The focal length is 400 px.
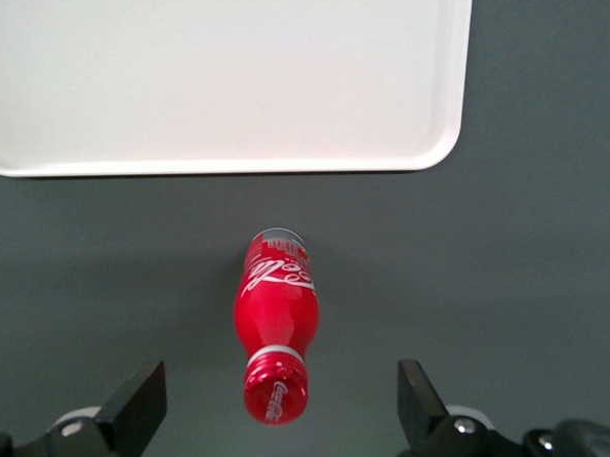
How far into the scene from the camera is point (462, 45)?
30.8 cm

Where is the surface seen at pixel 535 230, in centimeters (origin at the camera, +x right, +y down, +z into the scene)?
(20.9, 0.1, 35.8)

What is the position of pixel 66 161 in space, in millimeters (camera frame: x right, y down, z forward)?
(-188, -53, 308)

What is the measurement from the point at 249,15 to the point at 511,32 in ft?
0.667

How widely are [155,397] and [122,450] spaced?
0.024 m

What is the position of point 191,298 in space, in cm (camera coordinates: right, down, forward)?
(-10.0, 6.2, 34.7)

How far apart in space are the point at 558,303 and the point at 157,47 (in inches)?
16.58

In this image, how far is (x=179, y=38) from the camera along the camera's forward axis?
0.291m

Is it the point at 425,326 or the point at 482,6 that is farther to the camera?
the point at 425,326

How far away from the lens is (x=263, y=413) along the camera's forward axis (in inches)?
6.86

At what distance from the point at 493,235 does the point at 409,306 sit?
0.100 meters

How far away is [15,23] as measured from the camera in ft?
0.914

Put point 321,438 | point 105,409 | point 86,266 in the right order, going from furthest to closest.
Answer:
point 321,438 > point 86,266 > point 105,409

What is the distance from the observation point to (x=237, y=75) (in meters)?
0.301

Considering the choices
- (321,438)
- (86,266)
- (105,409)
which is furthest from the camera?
(321,438)

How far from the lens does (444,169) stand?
0.335 metres

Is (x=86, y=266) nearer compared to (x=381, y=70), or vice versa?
(x=381, y=70)

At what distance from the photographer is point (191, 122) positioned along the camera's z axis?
12.10 inches

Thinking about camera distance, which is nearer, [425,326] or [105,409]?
[105,409]

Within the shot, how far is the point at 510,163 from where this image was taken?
338 mm

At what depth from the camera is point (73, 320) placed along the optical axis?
344mm

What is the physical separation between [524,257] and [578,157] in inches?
3.86

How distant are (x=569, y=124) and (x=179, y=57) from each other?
0.322 m
